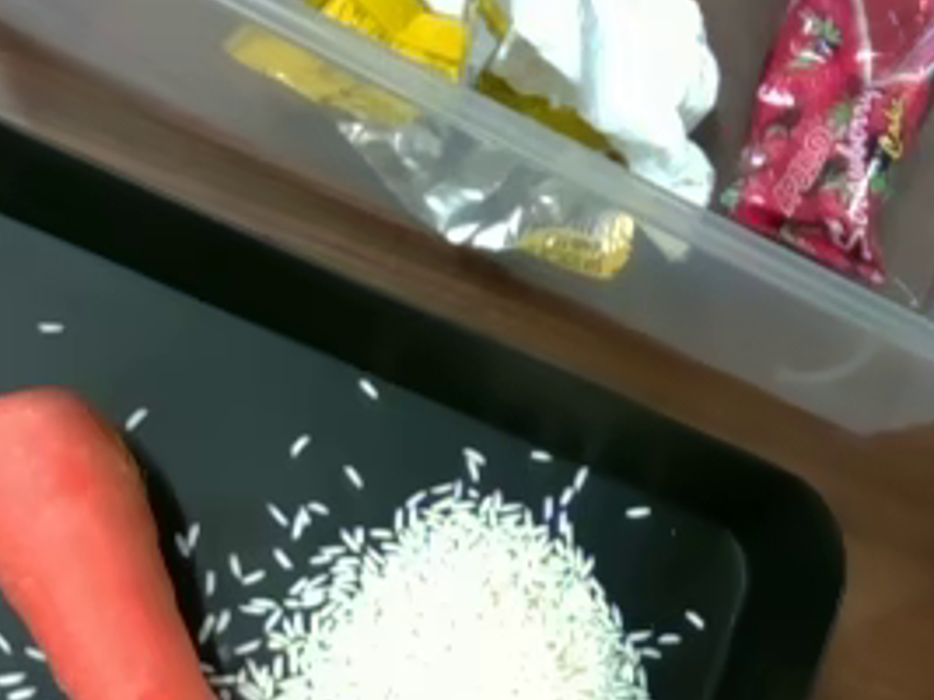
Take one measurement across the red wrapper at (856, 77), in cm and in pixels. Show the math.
Physical size ≈ 4.9 cm
Endpoints: (774, 47), (928, 105)
Size in pixels = √((928 - 774)² + (105 - 47)²) = 165 px
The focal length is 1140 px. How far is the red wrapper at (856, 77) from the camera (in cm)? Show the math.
Distance from the camera = focal length · physical size / size in pixels = 1140 · 4.9 / 165 = 33.9 cm
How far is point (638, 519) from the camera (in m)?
0.317
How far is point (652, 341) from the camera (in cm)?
32.7
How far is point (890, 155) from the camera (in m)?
0.314
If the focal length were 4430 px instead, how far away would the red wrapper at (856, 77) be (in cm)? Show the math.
Distance from the camera = focal length · physical size / size in pixels = 4430 · 4.9 / 165 = 131.6 cm
